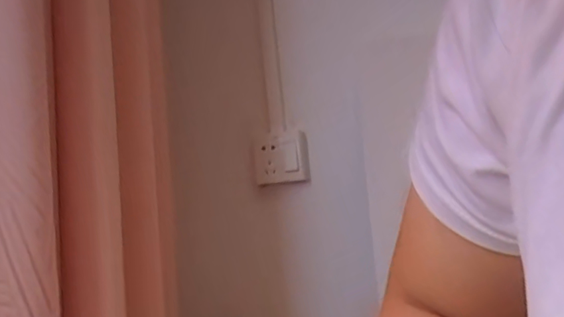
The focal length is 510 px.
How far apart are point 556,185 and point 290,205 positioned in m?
0.72

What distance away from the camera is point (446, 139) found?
229 mm

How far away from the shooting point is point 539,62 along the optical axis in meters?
0.18

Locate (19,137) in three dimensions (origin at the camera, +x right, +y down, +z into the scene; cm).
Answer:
(-24.0, -1.9, 46.8)

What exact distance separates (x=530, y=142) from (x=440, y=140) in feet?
0.18

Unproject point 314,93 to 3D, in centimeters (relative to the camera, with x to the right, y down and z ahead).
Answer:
(6.0, -12.0, 94.9)

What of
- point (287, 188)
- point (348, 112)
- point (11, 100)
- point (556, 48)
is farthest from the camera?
point (348, 112)

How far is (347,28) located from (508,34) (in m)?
0.87

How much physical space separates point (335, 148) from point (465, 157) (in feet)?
2.28

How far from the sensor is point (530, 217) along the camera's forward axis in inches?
7.17

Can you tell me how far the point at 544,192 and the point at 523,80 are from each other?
4.0cm

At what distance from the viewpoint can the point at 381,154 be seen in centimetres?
94.6

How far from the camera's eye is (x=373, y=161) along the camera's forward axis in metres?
0.94

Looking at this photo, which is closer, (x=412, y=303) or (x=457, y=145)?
(x=457, y=145)

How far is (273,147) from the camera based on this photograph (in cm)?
88.0

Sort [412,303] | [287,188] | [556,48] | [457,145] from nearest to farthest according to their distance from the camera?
[556,48], [457,145], [412,303], [287,188]

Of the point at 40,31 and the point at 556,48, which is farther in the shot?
the point at 40,31

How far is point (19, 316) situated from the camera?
0.46m

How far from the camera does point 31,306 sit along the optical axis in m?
0.47

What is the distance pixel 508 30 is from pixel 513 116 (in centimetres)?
3.1

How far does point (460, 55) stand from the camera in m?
0.21

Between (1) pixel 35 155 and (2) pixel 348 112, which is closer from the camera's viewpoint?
(1) pixel 35 155

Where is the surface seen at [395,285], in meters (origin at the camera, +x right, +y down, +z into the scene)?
(0.073, 0.082, 0.331)
